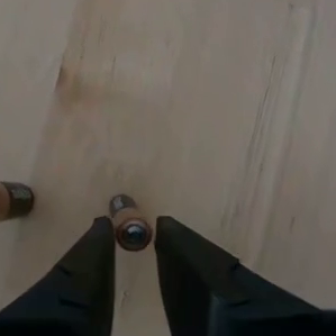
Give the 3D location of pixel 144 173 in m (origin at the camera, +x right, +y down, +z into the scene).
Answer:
(-0.010, 0.002, 0.144)

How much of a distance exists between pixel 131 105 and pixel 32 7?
0.194 feet

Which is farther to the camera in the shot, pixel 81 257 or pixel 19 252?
pixel 19 252

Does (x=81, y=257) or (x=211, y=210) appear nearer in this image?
(x=81, y=257)

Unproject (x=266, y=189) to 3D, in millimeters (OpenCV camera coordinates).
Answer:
(37, 8, 149)

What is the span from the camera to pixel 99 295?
0.209ft

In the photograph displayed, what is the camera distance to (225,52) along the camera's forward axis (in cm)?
15.2

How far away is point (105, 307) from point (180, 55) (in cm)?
10.7

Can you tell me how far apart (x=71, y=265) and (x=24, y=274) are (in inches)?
3.02

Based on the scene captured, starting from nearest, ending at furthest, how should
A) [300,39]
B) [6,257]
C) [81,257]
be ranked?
[81,257] < [6,257] < [300,39]

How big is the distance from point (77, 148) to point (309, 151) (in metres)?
0.09

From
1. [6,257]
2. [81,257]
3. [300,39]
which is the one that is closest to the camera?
[81,257]

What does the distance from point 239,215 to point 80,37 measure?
0.311 feet

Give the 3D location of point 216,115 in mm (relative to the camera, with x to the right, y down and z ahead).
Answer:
(18, -21, 149)

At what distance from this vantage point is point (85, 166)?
141 mm

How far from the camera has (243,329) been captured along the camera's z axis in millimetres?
56

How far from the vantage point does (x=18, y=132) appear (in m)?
0.14

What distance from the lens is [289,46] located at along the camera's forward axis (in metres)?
0.15

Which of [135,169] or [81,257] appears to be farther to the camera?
[135,169]

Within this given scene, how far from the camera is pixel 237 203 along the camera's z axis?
0.483 ft

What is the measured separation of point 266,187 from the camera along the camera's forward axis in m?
0.15

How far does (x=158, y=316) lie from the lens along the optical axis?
0.14 meters

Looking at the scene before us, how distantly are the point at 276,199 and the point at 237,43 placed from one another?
2.48 inches
